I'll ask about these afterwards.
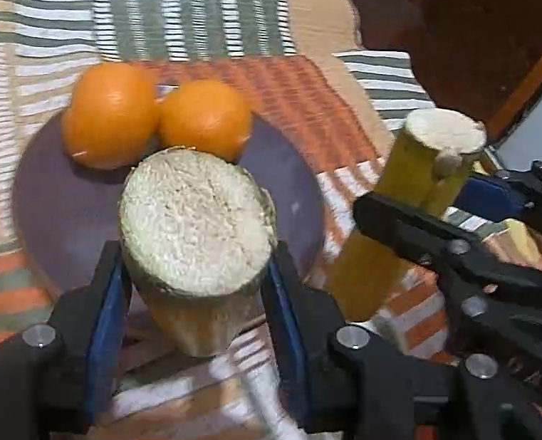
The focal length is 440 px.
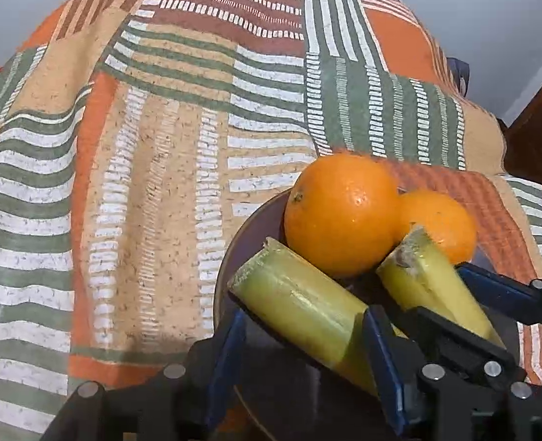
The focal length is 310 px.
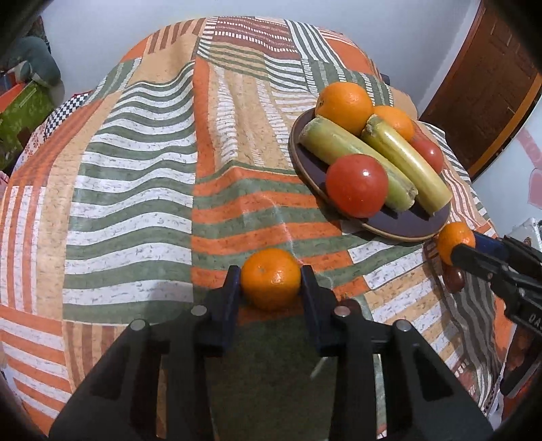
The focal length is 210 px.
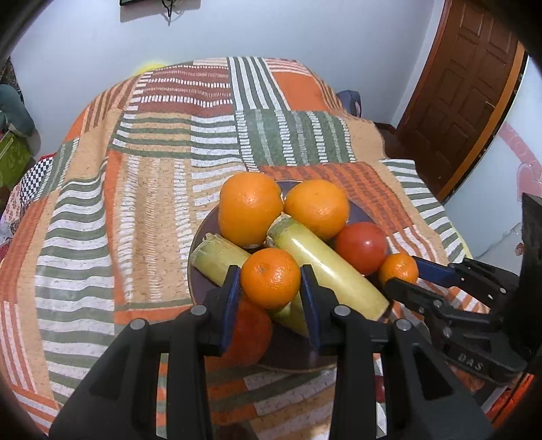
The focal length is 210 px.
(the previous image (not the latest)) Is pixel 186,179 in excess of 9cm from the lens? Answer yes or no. Yes
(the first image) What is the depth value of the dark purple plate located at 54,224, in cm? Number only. 22.6
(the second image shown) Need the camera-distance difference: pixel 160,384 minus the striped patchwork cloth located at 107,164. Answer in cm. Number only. -9.0
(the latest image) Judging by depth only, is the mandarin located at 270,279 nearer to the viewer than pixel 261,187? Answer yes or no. Yes
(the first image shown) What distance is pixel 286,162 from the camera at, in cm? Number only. 30.2
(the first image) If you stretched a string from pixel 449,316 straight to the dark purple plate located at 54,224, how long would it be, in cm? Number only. 20.4
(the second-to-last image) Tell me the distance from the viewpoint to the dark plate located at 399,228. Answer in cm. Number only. 15.0
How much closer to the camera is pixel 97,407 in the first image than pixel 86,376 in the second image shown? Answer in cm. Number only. 5.4
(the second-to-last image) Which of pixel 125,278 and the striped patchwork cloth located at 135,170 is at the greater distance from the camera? striped patchwork cloth located at 135,170
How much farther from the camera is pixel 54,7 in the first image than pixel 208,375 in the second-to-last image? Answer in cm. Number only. 25.1
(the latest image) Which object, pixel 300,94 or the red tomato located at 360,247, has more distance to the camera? pixel 300,94
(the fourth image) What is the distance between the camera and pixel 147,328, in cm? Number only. 6.2
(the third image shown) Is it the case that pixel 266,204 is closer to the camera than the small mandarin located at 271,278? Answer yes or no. No
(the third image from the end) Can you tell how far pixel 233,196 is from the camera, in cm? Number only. 20.4
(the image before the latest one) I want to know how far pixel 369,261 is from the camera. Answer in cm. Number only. 14.1
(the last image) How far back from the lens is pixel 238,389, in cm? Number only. 11.8
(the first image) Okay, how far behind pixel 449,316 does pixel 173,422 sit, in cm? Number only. 7.8
